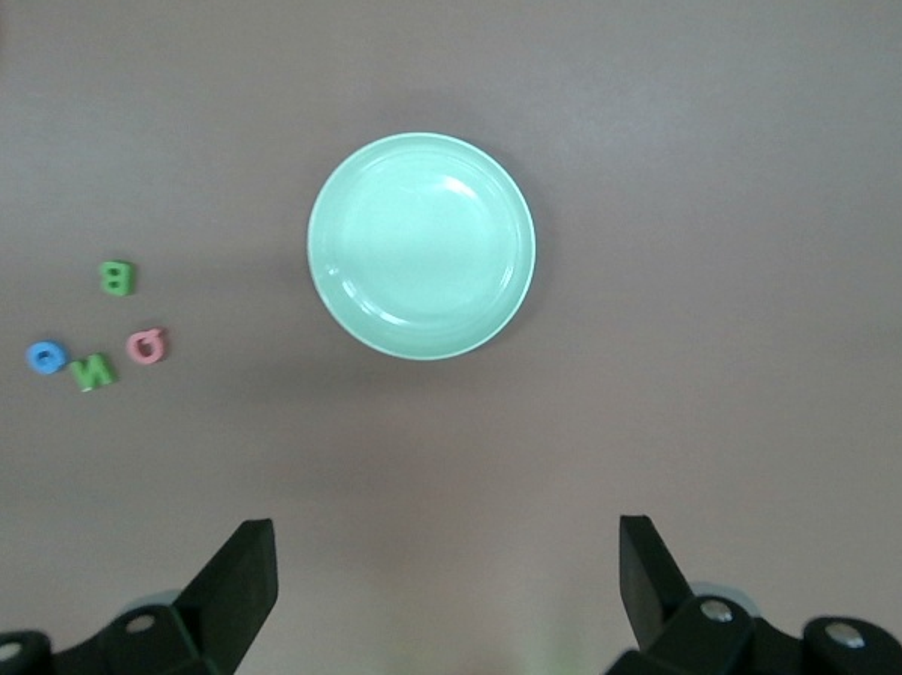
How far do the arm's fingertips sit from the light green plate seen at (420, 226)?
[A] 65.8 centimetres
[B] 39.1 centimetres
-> [B] 39.1 centimetres
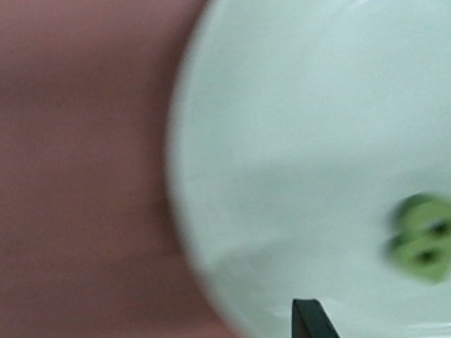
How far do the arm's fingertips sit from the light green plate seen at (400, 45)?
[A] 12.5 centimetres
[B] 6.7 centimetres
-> [A] 12.5 centimetres
